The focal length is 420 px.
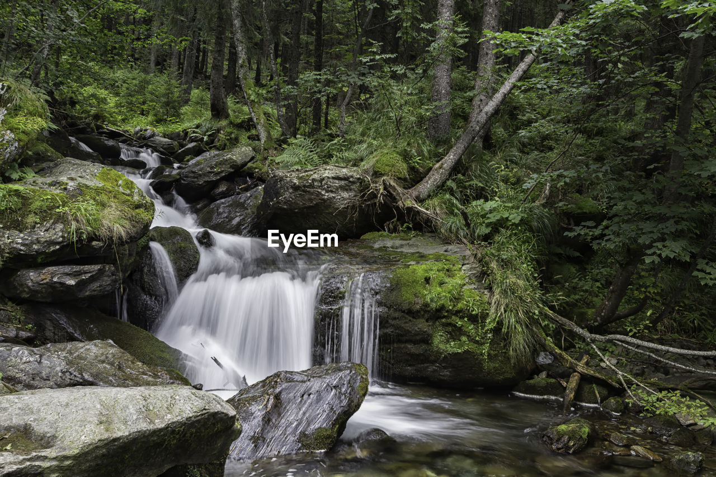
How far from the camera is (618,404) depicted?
526cm

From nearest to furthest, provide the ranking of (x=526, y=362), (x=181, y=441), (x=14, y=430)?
(x=14, y=430), (x=181, y=441), (x=526, y=362)

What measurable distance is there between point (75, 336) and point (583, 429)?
6051mm

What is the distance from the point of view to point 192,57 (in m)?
20.7

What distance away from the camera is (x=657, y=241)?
5043mm

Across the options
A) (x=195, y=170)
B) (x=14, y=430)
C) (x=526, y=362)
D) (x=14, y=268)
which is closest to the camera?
(x=14, y=430)

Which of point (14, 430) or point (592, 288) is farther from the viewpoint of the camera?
point (592, 288)

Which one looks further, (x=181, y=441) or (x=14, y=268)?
(x=14, y=268)

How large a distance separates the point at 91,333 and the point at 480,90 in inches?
334

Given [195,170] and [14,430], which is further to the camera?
[195,170]

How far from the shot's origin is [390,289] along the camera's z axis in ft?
20.7

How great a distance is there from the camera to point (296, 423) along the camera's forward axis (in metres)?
4.18

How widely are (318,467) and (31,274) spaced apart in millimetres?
3983

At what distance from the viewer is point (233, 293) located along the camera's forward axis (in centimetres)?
717

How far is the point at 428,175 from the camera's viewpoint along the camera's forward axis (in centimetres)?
888

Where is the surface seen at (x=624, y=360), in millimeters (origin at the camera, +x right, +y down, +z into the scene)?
(3888, 1779, 6078)

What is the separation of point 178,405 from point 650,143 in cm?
621

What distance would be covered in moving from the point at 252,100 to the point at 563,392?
1077 cm

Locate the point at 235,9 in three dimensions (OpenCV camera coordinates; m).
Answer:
(-3.44, -6.40, 11.66)

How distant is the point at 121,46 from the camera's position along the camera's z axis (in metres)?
11.0

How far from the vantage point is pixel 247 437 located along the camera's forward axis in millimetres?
4008

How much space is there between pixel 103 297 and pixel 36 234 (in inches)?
49.5

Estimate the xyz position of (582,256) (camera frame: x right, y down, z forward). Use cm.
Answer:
(428, 34, 795)
